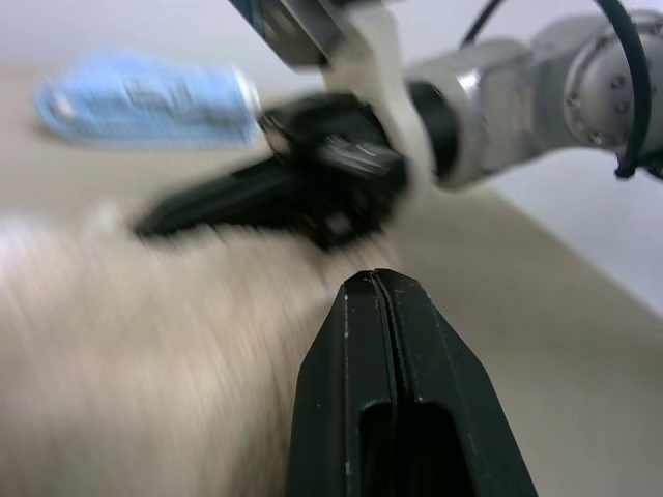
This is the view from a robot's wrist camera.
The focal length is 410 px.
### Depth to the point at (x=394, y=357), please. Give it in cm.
It's 6.4 cm away.

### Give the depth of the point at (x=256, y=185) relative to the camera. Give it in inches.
The camera is 5.2 in from the point at (x=256, y=185).

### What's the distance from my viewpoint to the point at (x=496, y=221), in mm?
It's roughly 269 mm from the lens.

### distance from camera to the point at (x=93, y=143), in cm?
Roughly 27.3 cm from the viewpoint.

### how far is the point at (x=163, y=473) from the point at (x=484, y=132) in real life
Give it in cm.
15.3 cm

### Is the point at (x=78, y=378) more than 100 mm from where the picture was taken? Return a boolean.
False

